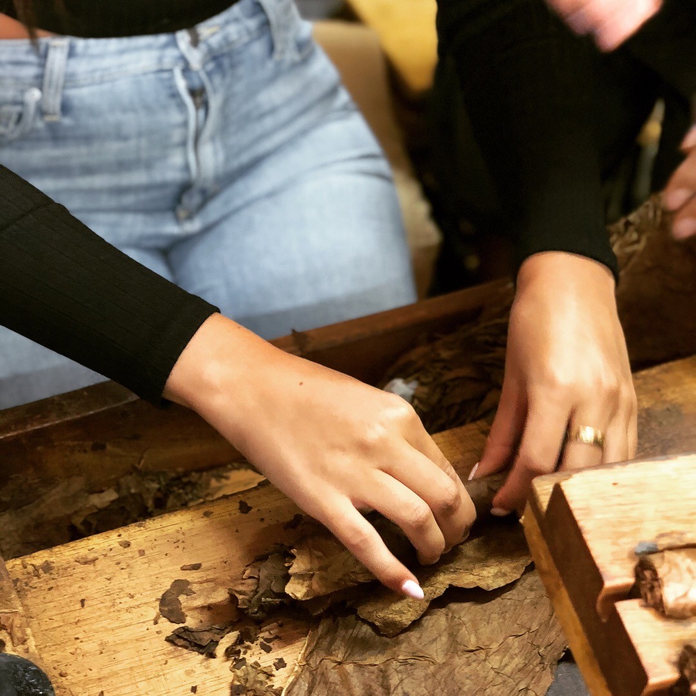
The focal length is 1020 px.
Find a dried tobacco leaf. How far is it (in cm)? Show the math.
Position in the image: (344, 568)
Edge pixels: (285, 588), (504, 479)
Apparent size = √((504 − 285)² + (588 − 479)²) = 245 px
Real size ≈ 13.4 cm
Depth = focal length × real size ÷ apparent size = 1020 × 13.4 ÷ 245 = 55.8 cm
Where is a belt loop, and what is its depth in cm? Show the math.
Position in the image: (54, 78)
Edge pixels: (49, 120), (59, 37)
Apparent size = √((59 − 49)² + (120 − 37)²) = 84 px
Real size ≈ 5.7 cm
Depth = focal length × real size ÷ apparent size = 1020 × 5.7 ÷ 84 = 69.2 cm
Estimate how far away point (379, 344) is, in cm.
71.2
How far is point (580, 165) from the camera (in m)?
0.675
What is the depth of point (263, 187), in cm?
79.0
